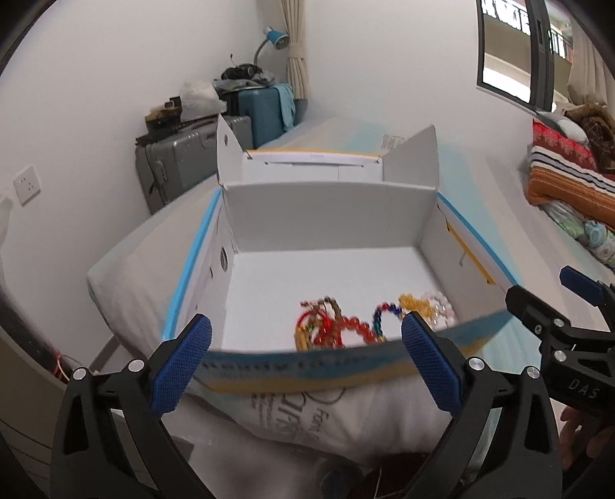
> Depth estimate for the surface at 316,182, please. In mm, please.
315 millimetres
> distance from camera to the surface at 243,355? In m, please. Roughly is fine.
0.14 metres
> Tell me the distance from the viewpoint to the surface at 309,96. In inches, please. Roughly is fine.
46 inches
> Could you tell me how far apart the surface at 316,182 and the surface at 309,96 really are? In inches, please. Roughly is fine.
47 inches
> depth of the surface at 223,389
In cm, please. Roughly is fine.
20 centimetres
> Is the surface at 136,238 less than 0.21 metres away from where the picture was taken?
No
